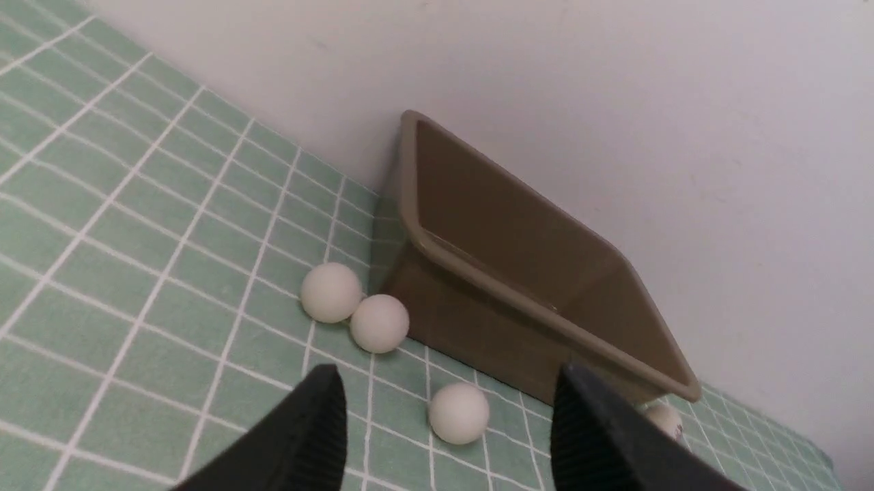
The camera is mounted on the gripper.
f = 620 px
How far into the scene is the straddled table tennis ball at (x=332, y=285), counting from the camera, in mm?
The camera is 401 mm from the straddled table tennis ball at (x=332, y=285).
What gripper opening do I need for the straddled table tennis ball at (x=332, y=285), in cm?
Looks like 4.0 cm.
